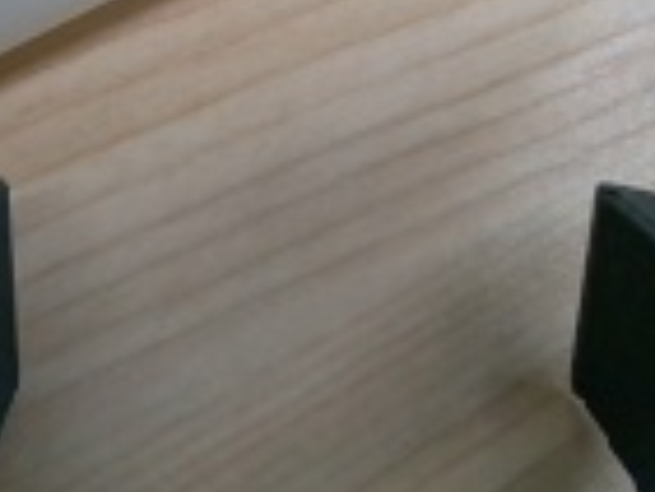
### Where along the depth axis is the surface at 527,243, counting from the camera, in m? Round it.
Around 0.12 metres.

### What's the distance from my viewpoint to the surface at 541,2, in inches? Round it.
Somewhere near 5 inches.

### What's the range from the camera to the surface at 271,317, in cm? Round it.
Estimated at 11 centimetres.

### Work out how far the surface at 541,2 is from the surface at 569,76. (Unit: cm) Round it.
About 1 centimetre.

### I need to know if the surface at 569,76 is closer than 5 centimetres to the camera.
Nope.

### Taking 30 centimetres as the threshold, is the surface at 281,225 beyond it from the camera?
Nope.

